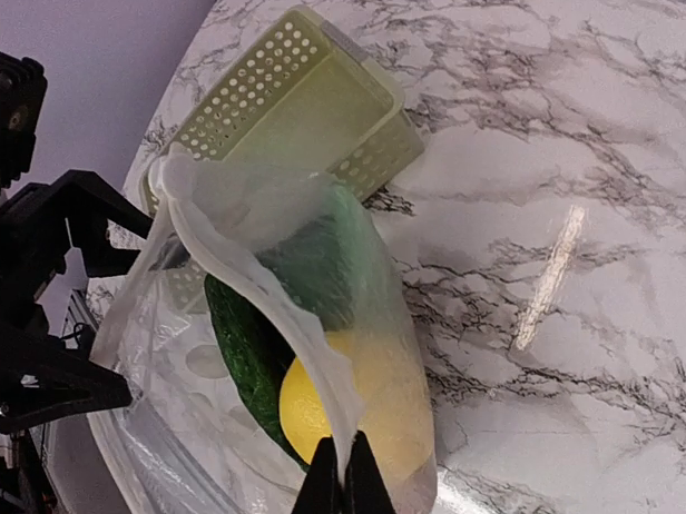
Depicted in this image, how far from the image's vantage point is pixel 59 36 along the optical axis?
473 mm

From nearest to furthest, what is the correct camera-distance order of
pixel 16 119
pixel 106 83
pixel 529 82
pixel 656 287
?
1. pixel 16 119
2. pixel 656 287
3. pixel 529 82
4. pixel 106 83

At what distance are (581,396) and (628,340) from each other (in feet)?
0.180

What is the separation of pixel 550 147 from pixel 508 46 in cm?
11.6

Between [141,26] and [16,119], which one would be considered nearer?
[16,119]

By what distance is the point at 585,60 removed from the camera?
0.889 ft

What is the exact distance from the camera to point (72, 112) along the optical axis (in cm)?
55.4

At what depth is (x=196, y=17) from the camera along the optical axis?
2.179ft

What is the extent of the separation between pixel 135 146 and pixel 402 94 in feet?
2.096

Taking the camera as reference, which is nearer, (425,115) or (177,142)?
(425,115)

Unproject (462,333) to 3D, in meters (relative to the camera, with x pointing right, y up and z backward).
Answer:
(0.097, -0.061, -0.296)

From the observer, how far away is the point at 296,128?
16.54 inches

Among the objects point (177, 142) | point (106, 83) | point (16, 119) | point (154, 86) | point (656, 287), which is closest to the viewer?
point (16, 119)

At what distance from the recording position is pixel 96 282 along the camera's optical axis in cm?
62.6

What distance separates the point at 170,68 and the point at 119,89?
120 mm

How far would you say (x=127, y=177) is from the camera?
630mm

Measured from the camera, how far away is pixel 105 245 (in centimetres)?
19.8

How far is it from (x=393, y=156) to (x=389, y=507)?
11.35 inches

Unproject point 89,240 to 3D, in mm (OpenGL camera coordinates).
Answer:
(-149, 10, -192)

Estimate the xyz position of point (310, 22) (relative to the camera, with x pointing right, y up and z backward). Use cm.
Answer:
(-3.1, 23.4, -33.4)

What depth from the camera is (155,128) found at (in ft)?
1.978

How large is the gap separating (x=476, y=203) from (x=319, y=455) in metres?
0.271

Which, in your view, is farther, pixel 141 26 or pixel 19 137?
pixel 141 26
